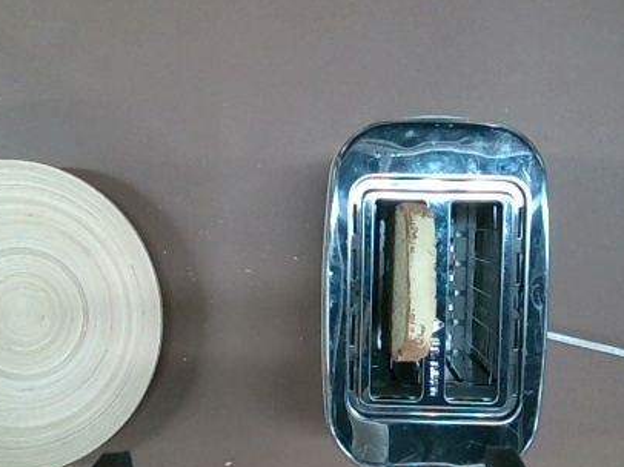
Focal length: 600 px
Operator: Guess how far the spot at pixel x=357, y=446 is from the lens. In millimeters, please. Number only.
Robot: 416
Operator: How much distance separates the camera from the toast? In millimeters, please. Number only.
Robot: 392
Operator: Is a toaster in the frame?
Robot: Yep
